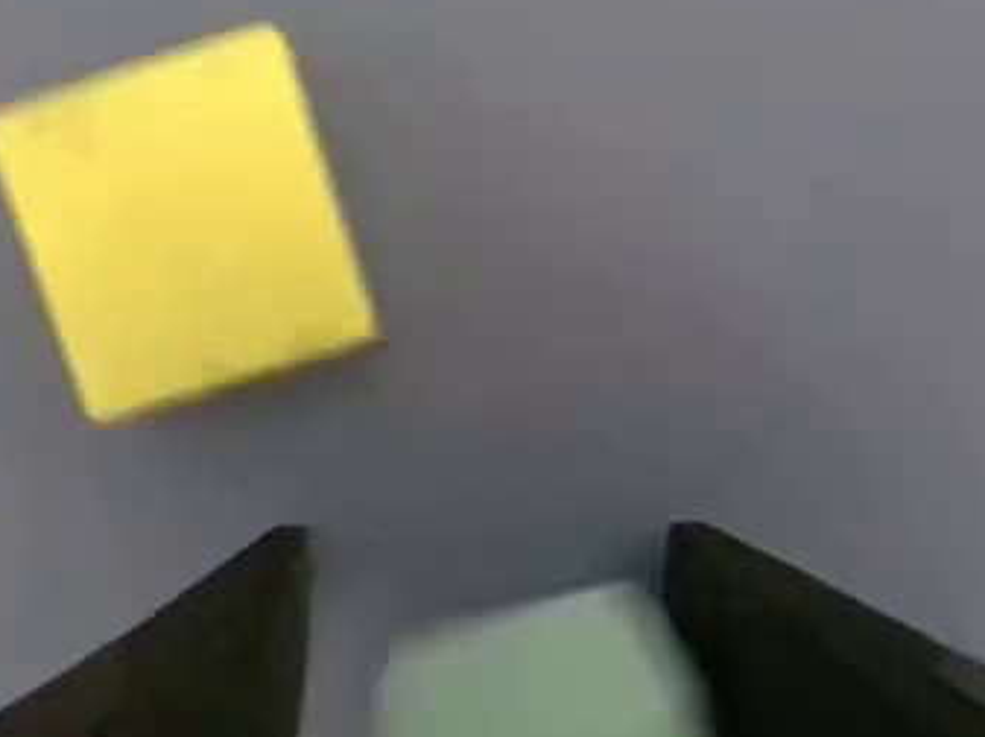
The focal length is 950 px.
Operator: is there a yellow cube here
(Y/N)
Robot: Y
